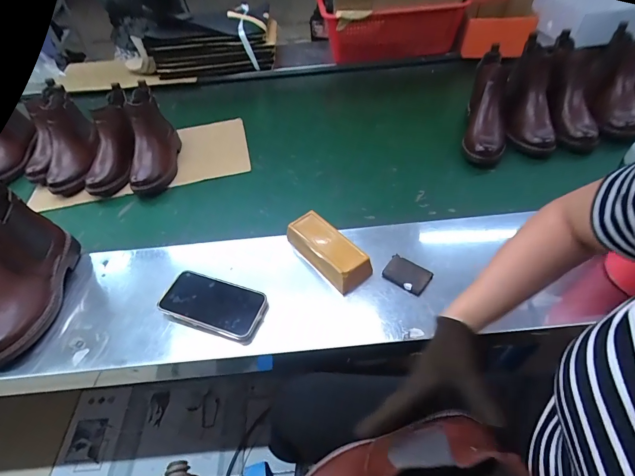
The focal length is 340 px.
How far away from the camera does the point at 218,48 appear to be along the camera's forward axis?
42.44 inches

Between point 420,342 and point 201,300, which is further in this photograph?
point 201,300

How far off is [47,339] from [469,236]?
717 millimetres

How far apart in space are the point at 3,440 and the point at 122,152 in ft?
3.79

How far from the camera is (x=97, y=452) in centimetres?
110.0

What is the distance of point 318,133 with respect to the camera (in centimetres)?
119.0

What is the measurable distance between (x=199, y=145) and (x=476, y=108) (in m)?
0.66

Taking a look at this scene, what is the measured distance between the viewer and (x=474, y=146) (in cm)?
76.3

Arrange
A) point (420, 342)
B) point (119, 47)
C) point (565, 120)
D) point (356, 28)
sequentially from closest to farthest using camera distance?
point (420, 342) < point (565, 120) < point (356, 28) < point (119, 47)

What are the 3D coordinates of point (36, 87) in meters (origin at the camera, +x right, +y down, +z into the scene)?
(-0.913, -0.490, 1.119)

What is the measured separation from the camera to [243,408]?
114.8 cm

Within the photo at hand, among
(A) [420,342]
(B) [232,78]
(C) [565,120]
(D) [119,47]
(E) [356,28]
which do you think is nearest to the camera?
(A) [420,342]

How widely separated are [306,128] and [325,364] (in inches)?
34.97

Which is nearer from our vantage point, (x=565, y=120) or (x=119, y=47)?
(x=565, y=120)

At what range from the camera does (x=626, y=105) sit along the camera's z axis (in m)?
0.79

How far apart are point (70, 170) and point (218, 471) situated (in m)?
0.94

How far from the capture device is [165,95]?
1.12 meters

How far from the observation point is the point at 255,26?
3.421 feet

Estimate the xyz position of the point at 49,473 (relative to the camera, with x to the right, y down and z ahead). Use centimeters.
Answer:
(-83.6, 73.4, 107.4)

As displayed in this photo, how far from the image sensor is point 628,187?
290mm

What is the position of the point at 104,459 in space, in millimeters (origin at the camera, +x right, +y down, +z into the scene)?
(-671, 698, 1083)

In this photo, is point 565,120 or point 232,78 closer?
point 565,120

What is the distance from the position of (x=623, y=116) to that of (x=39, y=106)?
4.440 ft
